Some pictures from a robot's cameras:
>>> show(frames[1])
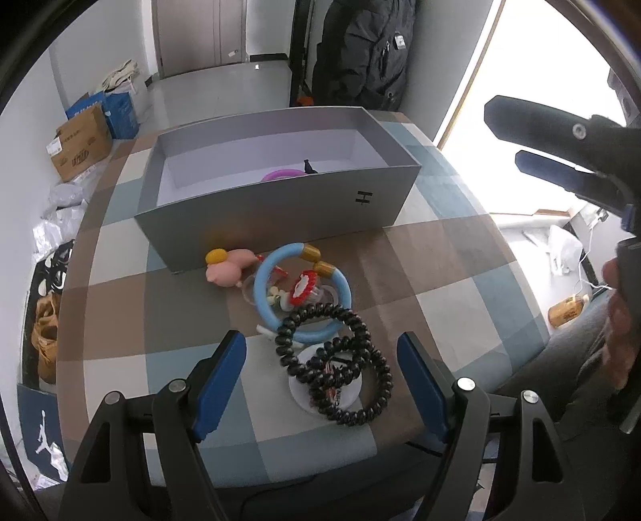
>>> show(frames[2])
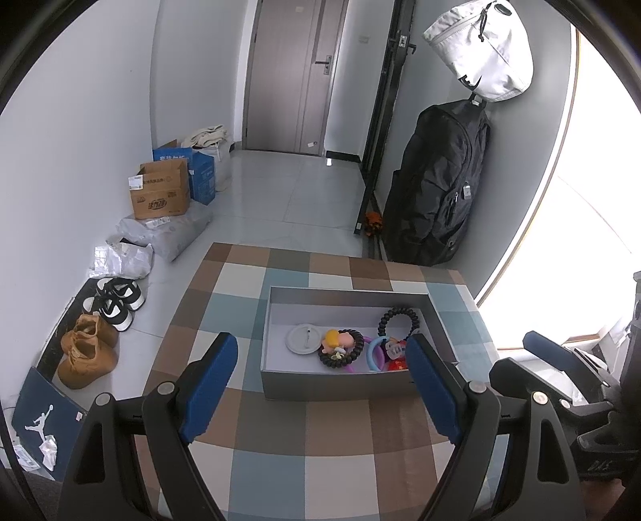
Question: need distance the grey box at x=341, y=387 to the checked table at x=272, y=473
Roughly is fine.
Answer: 10 centimeters.

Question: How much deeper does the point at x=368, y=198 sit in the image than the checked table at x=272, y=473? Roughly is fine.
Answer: 95 centimeters.

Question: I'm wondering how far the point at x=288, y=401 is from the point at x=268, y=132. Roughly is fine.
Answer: 249 centimeters.

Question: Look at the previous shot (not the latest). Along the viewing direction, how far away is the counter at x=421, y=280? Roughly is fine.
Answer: 17 centimeters.

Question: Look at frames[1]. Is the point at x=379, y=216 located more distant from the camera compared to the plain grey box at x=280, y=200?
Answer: Yes.

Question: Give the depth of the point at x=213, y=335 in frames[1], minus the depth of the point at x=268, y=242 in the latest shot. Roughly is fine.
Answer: -96 centimeters.

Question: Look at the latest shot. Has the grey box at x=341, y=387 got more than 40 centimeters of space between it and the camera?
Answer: No.

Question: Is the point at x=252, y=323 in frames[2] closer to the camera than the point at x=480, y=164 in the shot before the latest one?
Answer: Yes.

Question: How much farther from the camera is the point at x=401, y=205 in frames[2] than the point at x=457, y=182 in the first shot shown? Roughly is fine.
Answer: 33 centimeters.

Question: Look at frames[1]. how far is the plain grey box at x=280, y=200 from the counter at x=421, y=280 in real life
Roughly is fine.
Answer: 11 centimeters.

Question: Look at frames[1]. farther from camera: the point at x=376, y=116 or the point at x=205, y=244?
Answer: The point at x=376, y=116.

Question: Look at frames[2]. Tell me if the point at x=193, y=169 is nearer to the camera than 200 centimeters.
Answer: Yes.

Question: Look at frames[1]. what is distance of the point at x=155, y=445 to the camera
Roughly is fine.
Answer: 9 centimeters.

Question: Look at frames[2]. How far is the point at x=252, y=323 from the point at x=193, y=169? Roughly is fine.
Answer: 109 centimeters.

